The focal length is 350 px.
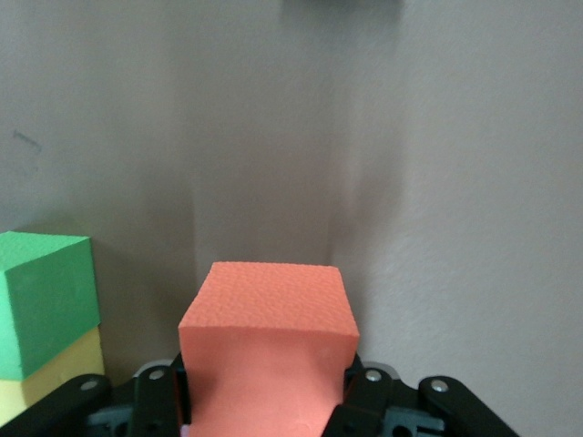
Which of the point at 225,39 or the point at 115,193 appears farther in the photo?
the point at 115,193

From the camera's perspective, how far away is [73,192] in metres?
0.219

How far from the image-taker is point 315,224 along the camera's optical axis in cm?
20.1

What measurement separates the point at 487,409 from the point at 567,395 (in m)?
0.154

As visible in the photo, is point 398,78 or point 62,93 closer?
point 398,78

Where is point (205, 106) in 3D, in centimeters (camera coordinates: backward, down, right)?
(-19.5, -6.4, -4.9)

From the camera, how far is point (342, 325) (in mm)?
119

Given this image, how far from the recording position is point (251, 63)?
18.6cm

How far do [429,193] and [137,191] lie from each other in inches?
6.65

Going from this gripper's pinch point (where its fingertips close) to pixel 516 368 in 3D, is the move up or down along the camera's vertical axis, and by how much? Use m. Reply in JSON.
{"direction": "down", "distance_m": 0.022}

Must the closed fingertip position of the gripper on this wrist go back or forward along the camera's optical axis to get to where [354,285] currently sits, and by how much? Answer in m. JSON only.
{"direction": "forward", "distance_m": 0.041}

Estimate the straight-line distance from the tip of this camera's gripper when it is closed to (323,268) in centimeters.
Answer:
4.9

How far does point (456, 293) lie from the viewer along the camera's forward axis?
197 mm

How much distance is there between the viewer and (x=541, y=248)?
0.186m

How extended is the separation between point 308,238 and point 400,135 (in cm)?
7.5

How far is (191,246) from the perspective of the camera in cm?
21.5

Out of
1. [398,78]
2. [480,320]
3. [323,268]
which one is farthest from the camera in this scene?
[480,320]

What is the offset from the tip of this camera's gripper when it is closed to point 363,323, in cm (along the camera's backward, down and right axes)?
(-4.5, -0.2, 5.1)

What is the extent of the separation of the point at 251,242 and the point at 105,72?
128mm

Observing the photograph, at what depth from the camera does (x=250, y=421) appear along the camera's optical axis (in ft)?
0.409

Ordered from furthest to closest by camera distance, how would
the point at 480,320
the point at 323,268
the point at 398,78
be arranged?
the point at 480,320
the point at 398,78
the point at 323,268

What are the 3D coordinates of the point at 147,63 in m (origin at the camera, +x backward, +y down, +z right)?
(-0.195, -0.088, -0.082)

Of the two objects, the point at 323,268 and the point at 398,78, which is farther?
the point at 398,78

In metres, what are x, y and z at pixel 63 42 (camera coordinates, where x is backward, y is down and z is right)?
(-0.199, -0.102, -0.131)

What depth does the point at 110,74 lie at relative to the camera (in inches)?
7.83

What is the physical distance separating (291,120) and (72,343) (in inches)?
7.44

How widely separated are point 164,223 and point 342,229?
108 mm
